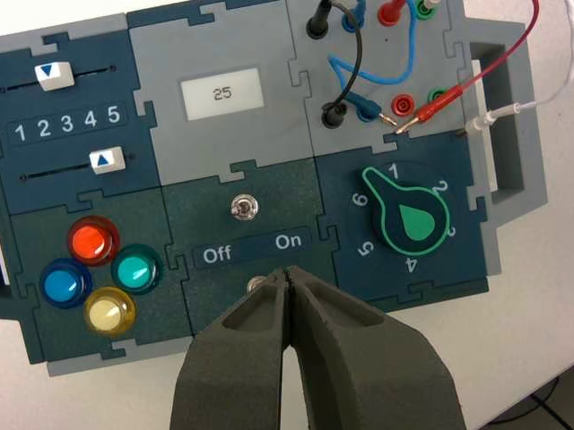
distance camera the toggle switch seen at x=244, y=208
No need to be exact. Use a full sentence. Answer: The toggle switch seen at x=244, y=208 appears at a camera distance of 10 inches.
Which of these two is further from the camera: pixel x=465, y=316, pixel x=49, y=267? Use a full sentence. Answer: Seen from the camera, of pixel x=465, y=316 and pixel x=49, y=267 the further one is pixel x=465, y=316.
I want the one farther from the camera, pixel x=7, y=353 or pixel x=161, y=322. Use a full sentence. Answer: As for pixel x=7, y=353 and pixel x=161, y=322, the farther away is pixel x=7, y=353.
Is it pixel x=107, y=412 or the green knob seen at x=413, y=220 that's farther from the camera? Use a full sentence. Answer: Checking pixel x=107, y=412 against the green knob seen at x=413, y=220, the farther from the camera turns out to be pixel x=107, y=412.
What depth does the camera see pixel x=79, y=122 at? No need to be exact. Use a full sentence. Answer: Measured from the camera, pixel x=79, y=122 is 9 inches away.
